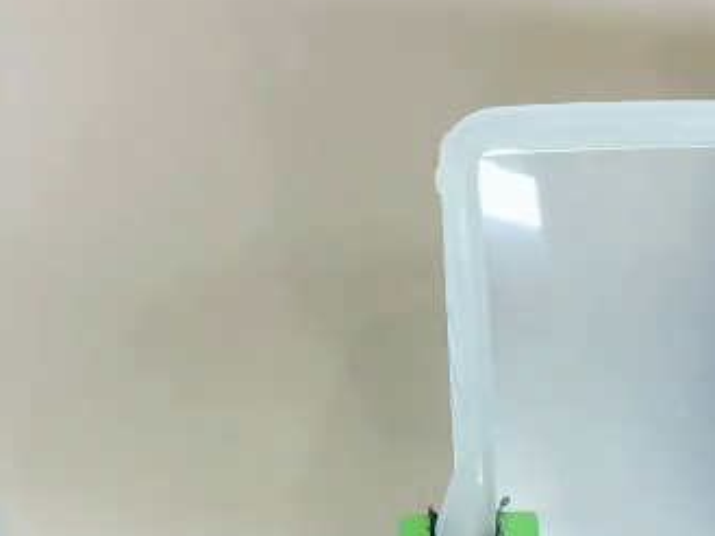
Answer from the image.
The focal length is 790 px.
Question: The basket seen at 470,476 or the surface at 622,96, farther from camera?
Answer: the surface at 622,96

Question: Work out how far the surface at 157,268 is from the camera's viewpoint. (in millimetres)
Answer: 307 mm

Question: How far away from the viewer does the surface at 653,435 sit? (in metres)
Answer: 0.209 m

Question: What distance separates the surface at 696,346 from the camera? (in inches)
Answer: 8.0 in

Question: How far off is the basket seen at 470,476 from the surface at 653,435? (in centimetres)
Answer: 8.6 cm

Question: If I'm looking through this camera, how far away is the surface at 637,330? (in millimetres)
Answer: 202 mm

